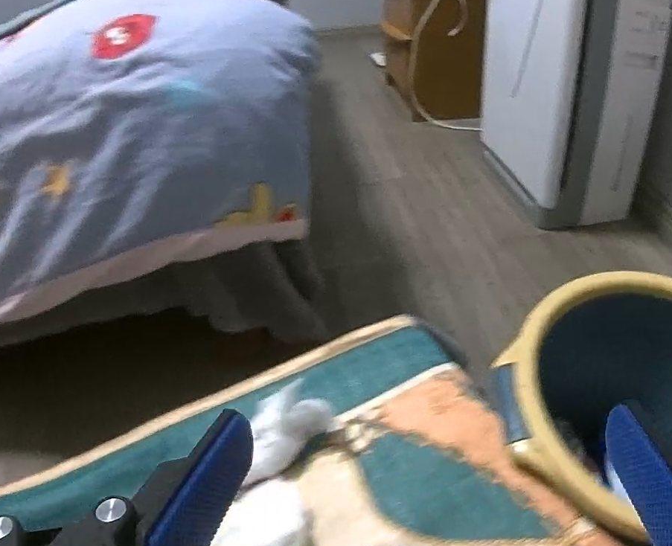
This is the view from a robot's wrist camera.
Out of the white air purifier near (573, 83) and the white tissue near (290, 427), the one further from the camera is the white air purifier.
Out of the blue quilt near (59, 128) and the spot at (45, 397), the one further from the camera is the spot at (45, 397).
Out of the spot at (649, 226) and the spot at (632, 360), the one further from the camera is the spot at (649, 226).
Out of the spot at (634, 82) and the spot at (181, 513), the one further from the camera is the spot at (634, 82).
